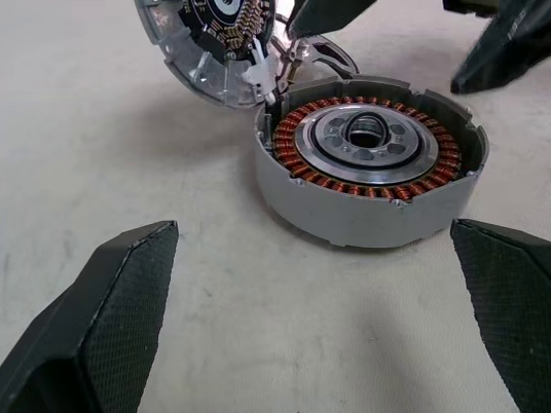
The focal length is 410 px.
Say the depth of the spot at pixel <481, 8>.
about 15.6 centimeters
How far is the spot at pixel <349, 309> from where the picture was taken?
about 13.4 centimeters
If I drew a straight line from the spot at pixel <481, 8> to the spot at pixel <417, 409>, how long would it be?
about 14.5 centimeters
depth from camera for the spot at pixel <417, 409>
about 11.1 centimeters
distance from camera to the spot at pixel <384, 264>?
about 14.7 centimeters
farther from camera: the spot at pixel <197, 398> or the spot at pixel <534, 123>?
the spot at pixel <534, 123>
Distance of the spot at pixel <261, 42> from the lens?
about 17.0 centimeters
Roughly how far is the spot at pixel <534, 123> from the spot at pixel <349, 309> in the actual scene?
about 15.1 centimeters
